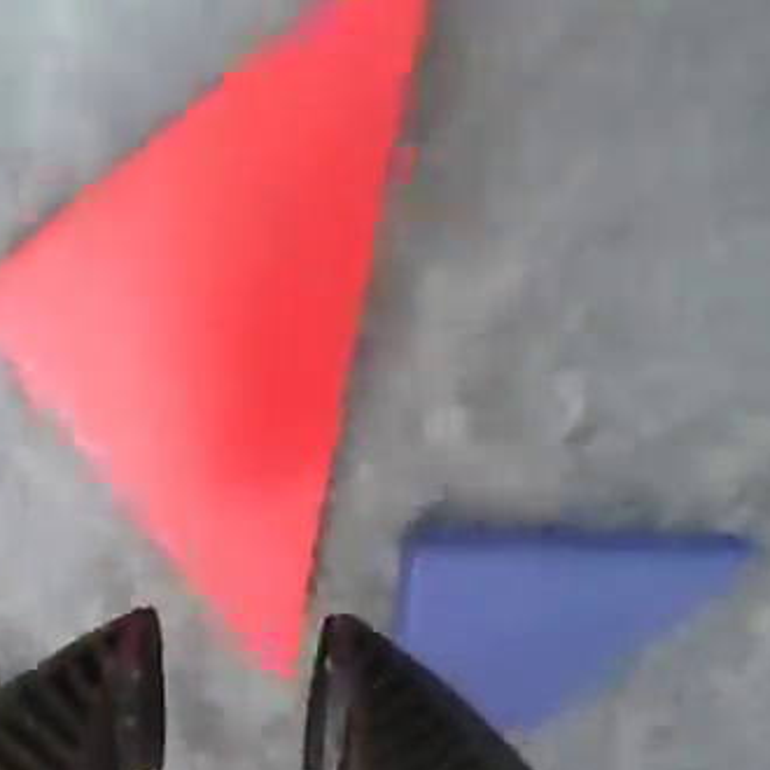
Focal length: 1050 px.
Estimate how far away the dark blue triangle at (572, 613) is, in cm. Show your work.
True size ≈ 2.7 cm
Edges: (569, 701), (576, 528)
Apparent size = √((576 − 569)² + (701 − 528)²) = 173 px
Depth = focal length × true size ÷ apparent size = 1050 × 2.7 ÷ 173 = 16.4 cm
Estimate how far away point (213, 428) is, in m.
0.144
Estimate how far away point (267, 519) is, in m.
0.150
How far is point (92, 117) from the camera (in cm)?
13.8
